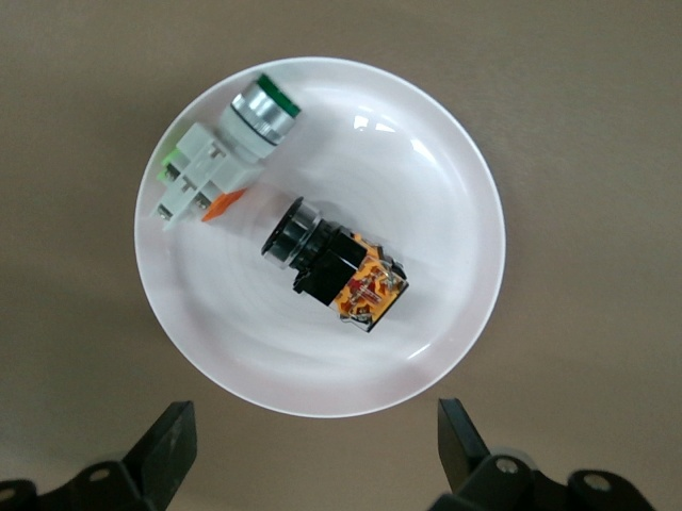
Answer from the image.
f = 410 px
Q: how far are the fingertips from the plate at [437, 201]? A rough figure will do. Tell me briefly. The fingertips are 113 millimeters from the plate at [437, 201].
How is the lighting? Somewhat dim, with bright reflections on the plate.
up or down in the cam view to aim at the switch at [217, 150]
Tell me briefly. The answer is up.
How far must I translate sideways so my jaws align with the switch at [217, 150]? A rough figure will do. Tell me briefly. Maybe 43 millimeters left.
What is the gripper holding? Nothing; its jaws are open.
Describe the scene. A round white plate sits on a plain brownish surface with two push-button style electrical parts on it. One has a pale grey body with a green-rimmed silver head and orange and green pieces, and the other is black with a clear housing showing orange and red inside. Two dark gripper jaws reach in from the bottom edge.
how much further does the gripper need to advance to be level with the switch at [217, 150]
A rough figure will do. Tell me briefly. About 26 millimeters along the axis.
